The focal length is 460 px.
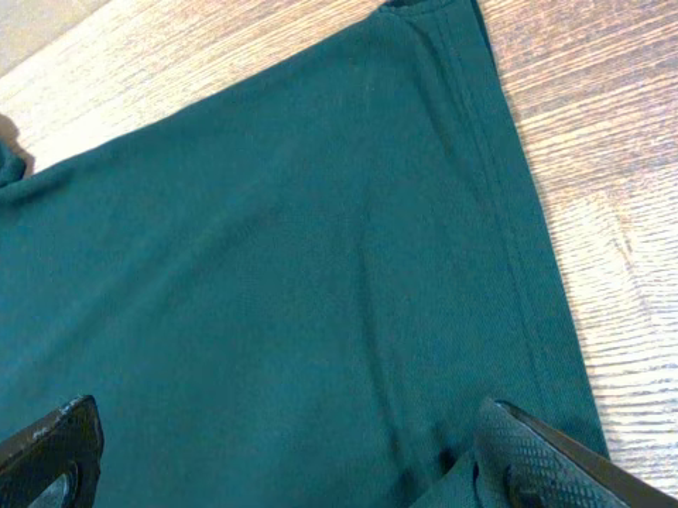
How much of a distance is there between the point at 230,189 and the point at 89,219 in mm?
123

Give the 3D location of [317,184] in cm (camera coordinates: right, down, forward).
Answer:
(-1.3, -3.9, 25.8)

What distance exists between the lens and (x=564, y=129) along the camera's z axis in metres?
0.220

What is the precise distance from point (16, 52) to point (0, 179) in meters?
0.122

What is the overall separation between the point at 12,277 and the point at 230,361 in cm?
21.8

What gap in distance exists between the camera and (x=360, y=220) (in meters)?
0.245

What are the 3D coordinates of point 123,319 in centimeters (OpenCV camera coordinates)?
(-14.1, 4.3, 28.9)

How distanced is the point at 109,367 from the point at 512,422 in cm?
27.3

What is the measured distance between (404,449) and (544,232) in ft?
0.386

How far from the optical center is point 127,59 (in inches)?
13.38

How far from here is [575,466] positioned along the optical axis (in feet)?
0.224

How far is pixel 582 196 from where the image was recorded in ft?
0.693

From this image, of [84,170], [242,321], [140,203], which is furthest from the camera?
[84,170]

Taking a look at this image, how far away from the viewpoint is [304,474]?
229mm

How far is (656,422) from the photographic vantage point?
18.7 cm

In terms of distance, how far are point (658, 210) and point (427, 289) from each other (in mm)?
100

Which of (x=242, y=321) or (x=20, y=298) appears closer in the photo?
(x=242, y=321)

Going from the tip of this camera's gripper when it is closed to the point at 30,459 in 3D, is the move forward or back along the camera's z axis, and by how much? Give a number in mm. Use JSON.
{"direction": "back", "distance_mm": 30}

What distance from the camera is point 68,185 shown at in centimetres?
33.4

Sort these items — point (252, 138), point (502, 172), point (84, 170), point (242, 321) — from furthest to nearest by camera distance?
point (84, 170)
point (252, 138)
point (242, 321)
point (502, 172)

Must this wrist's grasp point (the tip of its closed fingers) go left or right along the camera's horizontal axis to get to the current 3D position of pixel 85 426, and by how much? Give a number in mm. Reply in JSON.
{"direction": "left", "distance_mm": 39}

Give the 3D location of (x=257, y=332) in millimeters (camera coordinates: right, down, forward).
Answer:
(-46, 44, 254)

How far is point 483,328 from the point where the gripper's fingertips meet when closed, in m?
0.140

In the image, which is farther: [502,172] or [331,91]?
[331,91]

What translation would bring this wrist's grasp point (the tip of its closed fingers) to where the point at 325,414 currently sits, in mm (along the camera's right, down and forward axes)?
(1, 46, 137)

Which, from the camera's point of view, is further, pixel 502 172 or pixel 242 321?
pixel 242 321

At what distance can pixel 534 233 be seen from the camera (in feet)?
0.702
